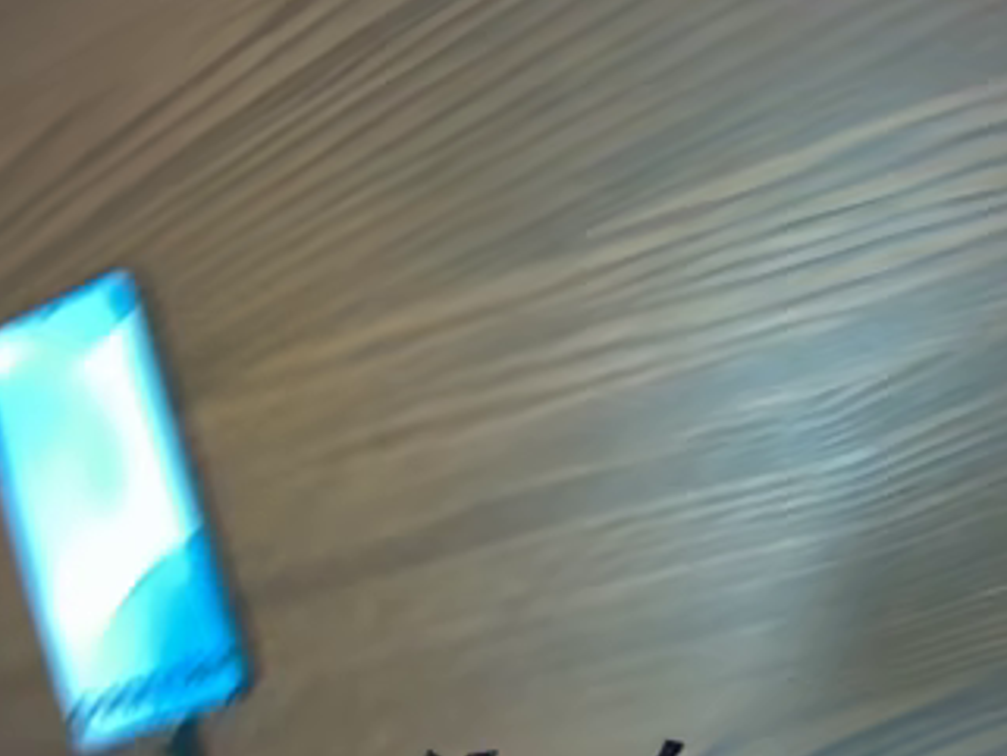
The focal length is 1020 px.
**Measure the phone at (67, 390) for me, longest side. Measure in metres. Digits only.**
0.158

